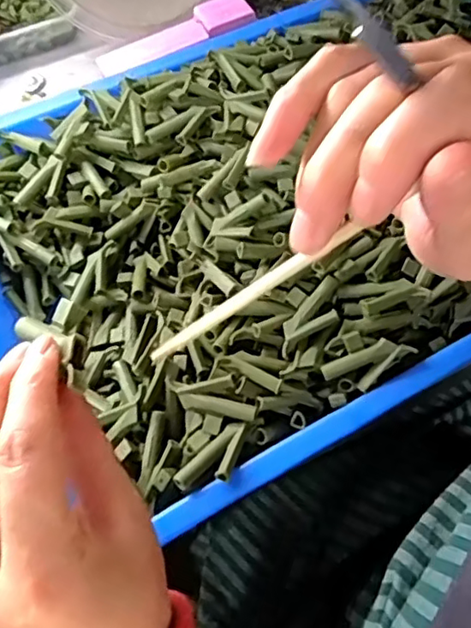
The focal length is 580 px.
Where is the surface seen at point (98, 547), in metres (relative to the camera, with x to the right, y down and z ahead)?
(-0.047, 0.081, 0.228)

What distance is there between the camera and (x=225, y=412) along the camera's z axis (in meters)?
0.41

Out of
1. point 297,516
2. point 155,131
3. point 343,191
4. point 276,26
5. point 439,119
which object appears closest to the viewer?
point 439,119

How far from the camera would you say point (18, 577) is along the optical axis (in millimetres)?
205

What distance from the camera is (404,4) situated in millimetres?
508

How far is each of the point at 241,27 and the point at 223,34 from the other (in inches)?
0.89

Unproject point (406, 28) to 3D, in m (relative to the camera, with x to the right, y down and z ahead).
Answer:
(0.156, -0.261, 0.494)

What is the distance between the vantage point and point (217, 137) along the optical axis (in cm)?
46.7

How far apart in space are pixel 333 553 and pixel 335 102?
432mm

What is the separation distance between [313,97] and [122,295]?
0.34m

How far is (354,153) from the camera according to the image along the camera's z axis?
0.15 metres

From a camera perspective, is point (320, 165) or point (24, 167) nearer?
point (320, 165)

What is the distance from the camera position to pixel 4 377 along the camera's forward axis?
235 millimetres

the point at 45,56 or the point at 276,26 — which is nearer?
the point at 276,26

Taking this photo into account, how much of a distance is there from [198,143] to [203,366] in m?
0.19

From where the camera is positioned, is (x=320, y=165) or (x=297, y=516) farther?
(x=297, y=516)

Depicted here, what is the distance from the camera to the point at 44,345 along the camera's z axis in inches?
9.59

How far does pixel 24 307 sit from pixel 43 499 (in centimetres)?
32.1

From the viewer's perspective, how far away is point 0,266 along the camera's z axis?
508mm

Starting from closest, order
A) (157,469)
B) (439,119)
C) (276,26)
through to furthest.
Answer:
(439,119)
(157,469)
(276,26)

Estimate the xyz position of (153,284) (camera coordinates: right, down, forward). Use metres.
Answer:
(-0.067, -0.027, 0.499)

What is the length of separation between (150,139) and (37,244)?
12.5 centimetres

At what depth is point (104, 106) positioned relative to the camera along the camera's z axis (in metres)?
0.51
